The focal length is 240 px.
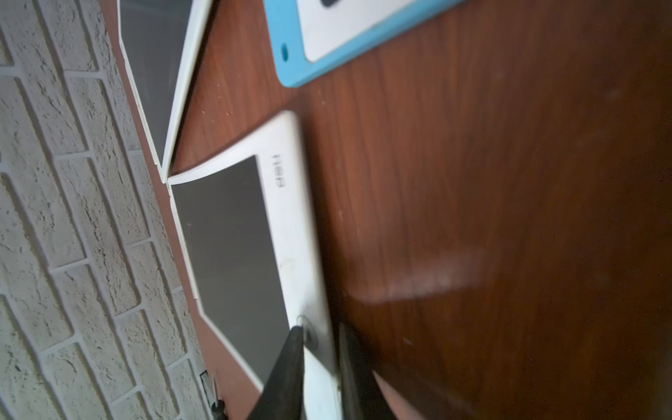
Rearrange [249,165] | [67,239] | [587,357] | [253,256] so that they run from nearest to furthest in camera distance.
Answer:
[587,357] → [249,165] → [253,256] → [67,239]

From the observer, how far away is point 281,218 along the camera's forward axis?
96 mm

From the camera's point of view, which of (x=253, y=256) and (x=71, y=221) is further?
(x=71, y=221)

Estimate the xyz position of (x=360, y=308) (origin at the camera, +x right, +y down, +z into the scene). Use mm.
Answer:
(12, 34, 85)

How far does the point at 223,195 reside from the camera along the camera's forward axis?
142mm

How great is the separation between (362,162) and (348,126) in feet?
0.036

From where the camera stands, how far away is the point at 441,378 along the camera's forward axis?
0.222 ft

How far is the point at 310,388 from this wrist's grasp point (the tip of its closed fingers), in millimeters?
31

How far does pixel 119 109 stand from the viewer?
1.413 feet

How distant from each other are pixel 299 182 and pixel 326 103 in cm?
2.5

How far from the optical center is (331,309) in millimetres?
96

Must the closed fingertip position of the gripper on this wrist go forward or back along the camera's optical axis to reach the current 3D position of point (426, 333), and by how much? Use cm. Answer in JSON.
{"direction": "back", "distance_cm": 2.8}

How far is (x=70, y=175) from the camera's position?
1.295 ft

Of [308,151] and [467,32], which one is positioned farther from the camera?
[308,151]

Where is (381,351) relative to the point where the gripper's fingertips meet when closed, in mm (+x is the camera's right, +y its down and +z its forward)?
(18, -4, -13)

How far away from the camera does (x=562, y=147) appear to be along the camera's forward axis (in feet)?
0.131

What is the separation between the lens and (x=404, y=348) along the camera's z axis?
0.075m

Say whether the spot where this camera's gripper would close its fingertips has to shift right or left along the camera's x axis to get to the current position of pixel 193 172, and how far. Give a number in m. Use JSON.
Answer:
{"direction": "left", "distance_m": 0.104}

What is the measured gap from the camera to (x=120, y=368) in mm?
463

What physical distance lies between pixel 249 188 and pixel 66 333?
0.552 m

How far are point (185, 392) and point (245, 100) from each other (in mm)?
699

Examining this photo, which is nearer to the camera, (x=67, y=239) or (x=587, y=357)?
(x=587, y=357)

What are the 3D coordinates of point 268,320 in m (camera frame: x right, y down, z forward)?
(-0.033, 0.060, 0.134)

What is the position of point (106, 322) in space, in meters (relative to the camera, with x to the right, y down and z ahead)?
(-0.416, 0.202, 0.442)

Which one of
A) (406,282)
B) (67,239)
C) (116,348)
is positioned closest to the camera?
(406,282)

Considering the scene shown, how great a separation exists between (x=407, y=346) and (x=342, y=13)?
8.9cm

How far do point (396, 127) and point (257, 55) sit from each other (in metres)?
0.064
